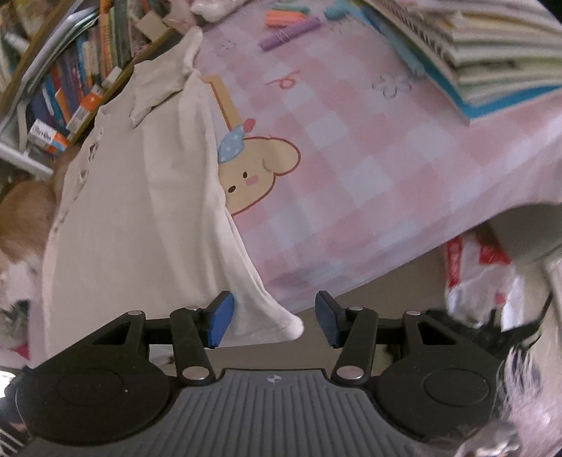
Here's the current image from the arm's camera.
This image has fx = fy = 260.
Q1. Check whether the distance from the camera to the spot at (352, 180) is below 8.7 centimeters. Answer in JSON.
A1. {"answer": false}

Q2. Out of the spot at (135, 289) and the spot at (380, 144), which one is the farther away? Answer in JSON.
A2. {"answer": "spot at (135, 289)"}

Q3. the spot at (111, 175) further than 70 centimeters from cam
Answer in JSON.
A3. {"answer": false}

Q4. State how much farther from the camera the spot at (79, 70) is than the spot at (380, 142). Answer in centimeters. Answer in JSON.
A4. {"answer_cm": 32.4}

